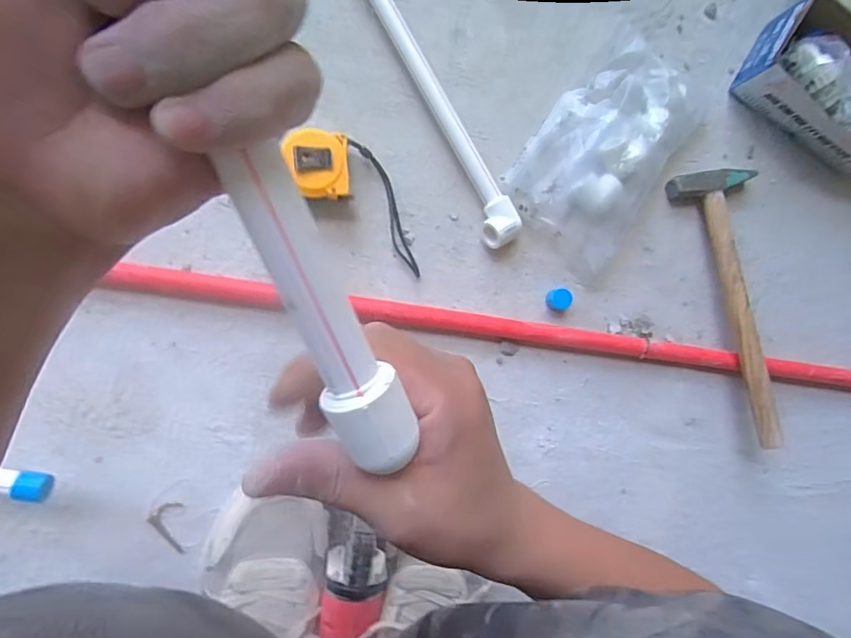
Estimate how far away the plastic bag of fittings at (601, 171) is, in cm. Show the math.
Endpoints: (689, 74), (560, 252)
Real span ≈ 23.4 cm
Apparent span = √((689 - 560)² + (252 - 74)²) = 220 px
Focal length ≈ 510 px
Depth = focal length × real span / apparent span = 510 × 23.4 / 220 = 54.2 cm
